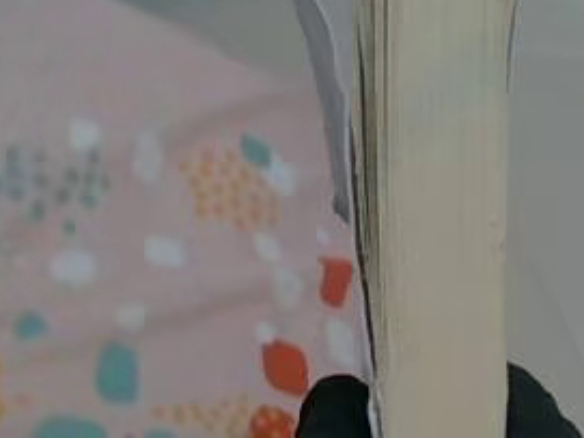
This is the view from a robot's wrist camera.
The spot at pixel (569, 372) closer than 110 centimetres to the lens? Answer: yes
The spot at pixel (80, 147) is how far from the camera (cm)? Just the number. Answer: 41.9
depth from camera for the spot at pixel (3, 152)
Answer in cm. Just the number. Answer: 40.3
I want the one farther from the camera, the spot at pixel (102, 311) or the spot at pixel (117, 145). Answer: spot at pixel (117, 145)
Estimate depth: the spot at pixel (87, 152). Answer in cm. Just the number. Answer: 41.8
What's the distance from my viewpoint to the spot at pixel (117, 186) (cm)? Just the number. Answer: 41.4
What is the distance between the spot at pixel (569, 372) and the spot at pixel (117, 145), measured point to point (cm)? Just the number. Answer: 28.5
